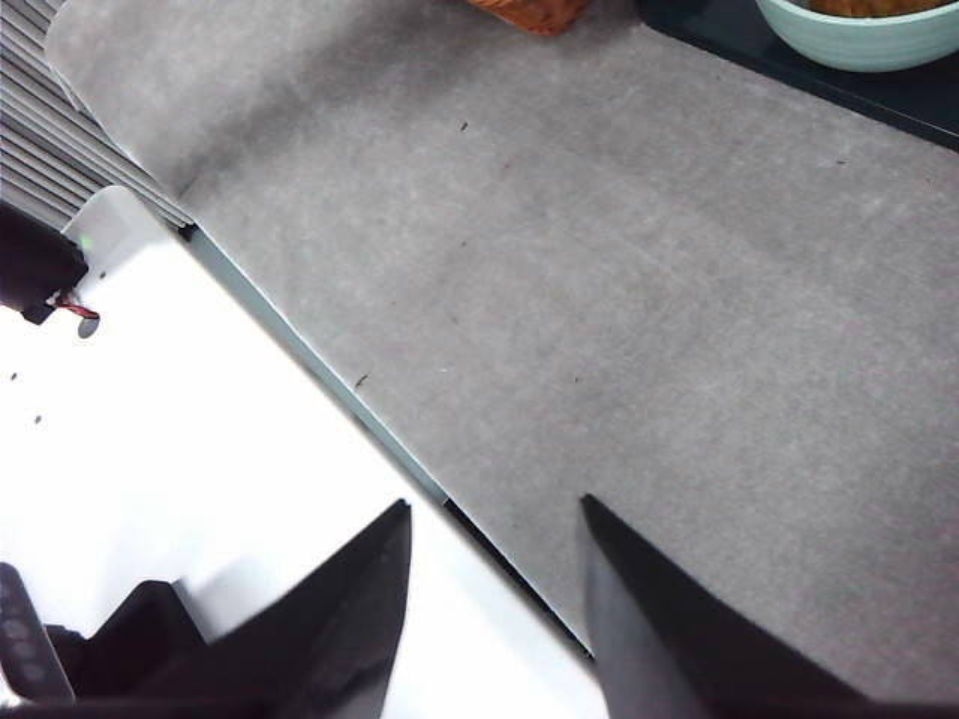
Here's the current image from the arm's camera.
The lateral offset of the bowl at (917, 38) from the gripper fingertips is 15.6 centimetres right.
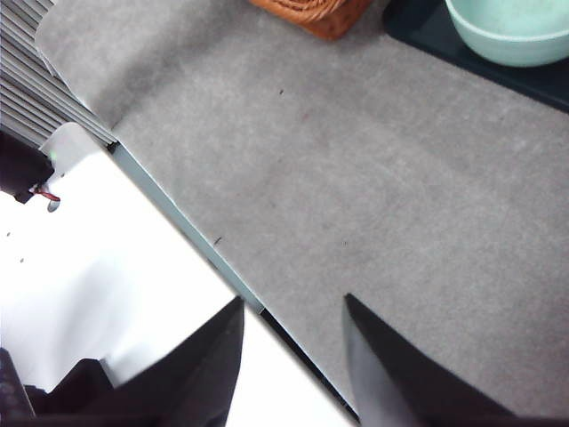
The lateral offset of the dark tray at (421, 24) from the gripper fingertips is 11.4 centimetres right.
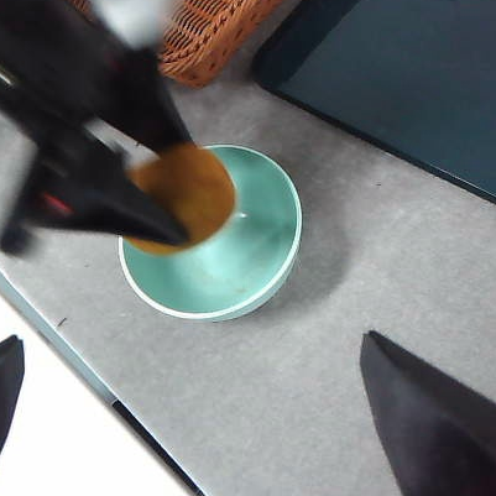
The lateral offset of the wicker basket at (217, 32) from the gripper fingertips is 1.7 centimetres right.
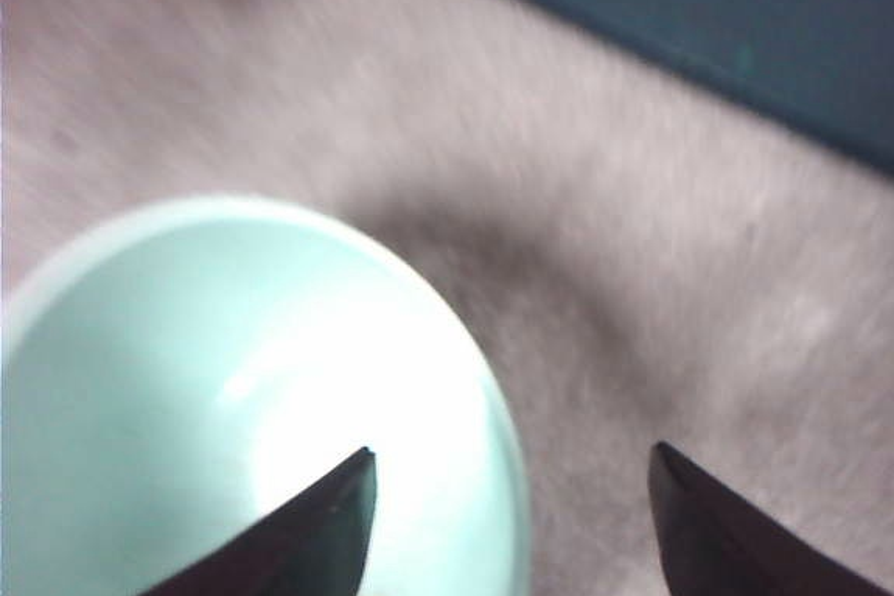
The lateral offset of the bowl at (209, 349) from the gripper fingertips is 7.5 centimetres left.
